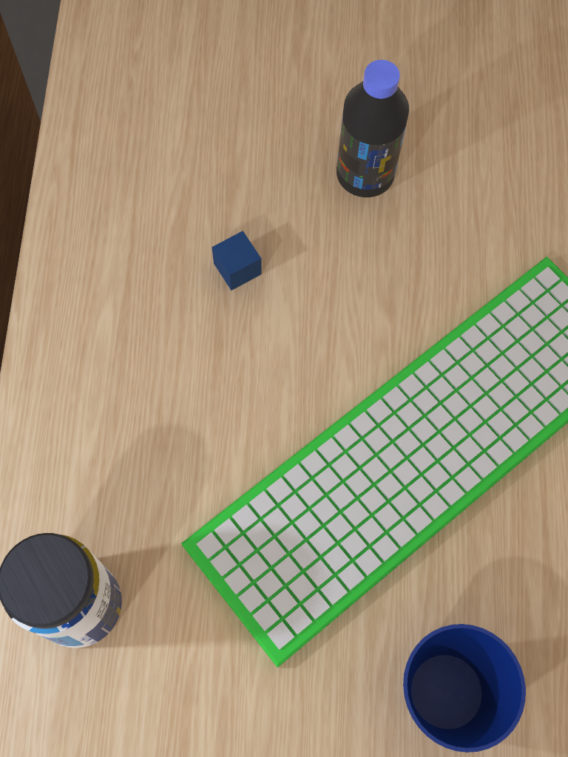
the surface at 115,345 depth estimate: 0.907 m
the cup near 464,687 observed depth: 0.803 m
direct distance the cube near 237,260–the cup near 464,687: 0.420 m
the bottle near 372,131 camera range: 0.864 m
closer to camera (the surface at 109,172 vs the surface at 355,566): the surface at 355,566
dist the surface at 355,566 to the keyboard near 393,469: 0.093 m
